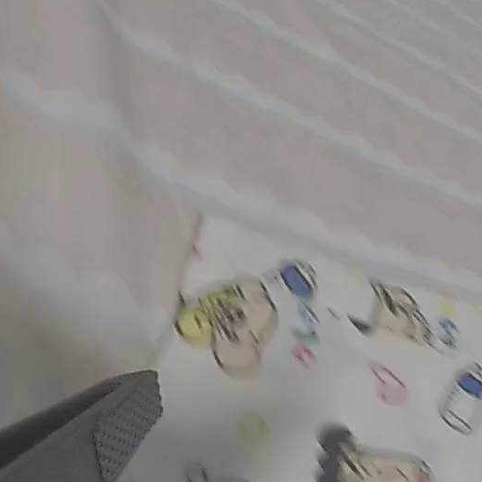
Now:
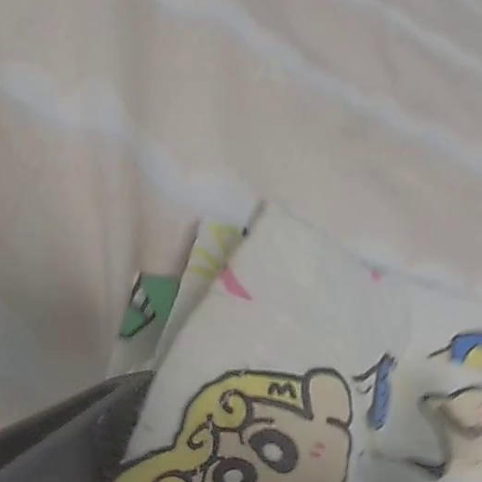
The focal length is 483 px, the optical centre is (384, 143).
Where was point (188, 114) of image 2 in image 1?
hidden
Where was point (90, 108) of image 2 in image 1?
out of view
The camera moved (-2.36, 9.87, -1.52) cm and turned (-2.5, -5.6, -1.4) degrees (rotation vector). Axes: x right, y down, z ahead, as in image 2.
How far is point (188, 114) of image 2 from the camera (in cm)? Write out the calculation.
In image 1: hidden, so can't triangulate
Depth by eye ~ 15.9 cm
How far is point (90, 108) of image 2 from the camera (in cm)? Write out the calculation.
In image 1: out of view, so can't triangulate
Depth by eye ~ 13.9 cm
